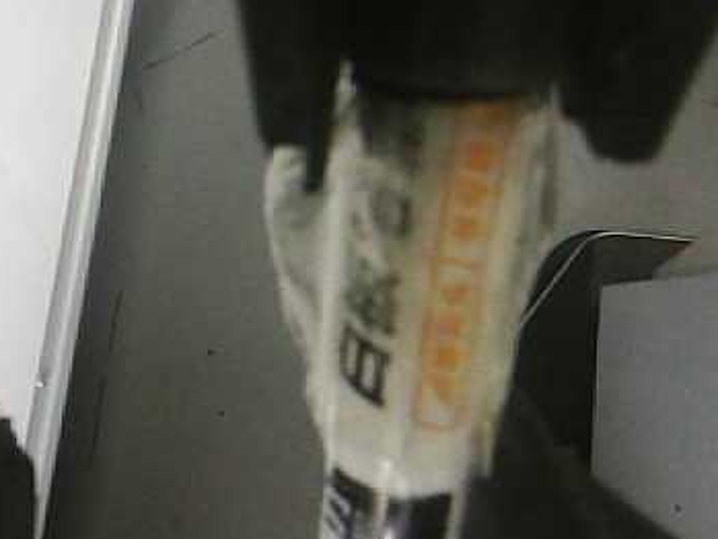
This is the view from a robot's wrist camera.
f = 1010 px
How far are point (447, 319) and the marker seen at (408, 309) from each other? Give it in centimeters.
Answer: 0.3 centimeters.
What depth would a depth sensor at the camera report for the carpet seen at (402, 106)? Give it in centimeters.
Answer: Can't see any carpet.
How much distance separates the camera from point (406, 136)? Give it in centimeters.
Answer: 7.6 centimeters.
